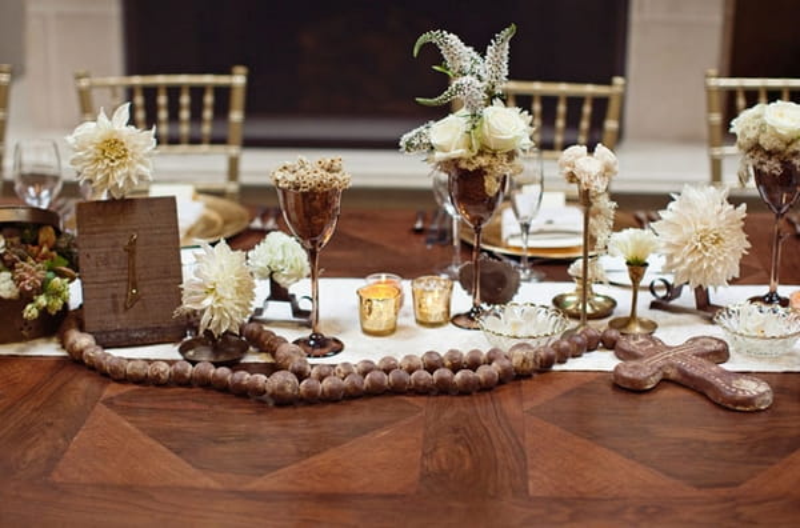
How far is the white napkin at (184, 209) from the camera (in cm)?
221.3
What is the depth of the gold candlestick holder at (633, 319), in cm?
167.2
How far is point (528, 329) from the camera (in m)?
1.606
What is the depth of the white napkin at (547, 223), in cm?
216.4
